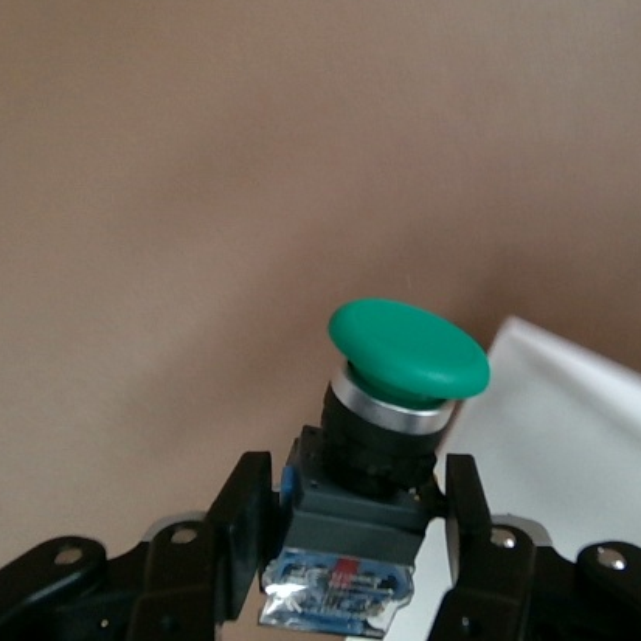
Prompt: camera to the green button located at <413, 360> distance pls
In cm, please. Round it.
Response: 13 cm

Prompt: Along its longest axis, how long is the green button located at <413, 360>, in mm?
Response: 37 mm

